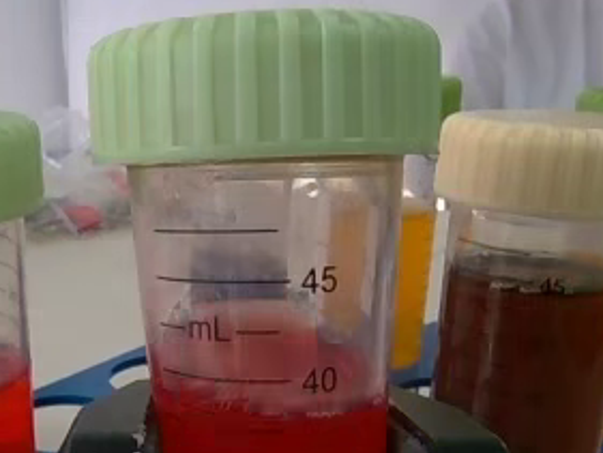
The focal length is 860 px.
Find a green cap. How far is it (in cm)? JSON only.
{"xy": [254, 84], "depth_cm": 6.8}
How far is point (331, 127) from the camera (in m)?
0.069
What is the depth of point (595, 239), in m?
0.124
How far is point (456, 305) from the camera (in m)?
0.137
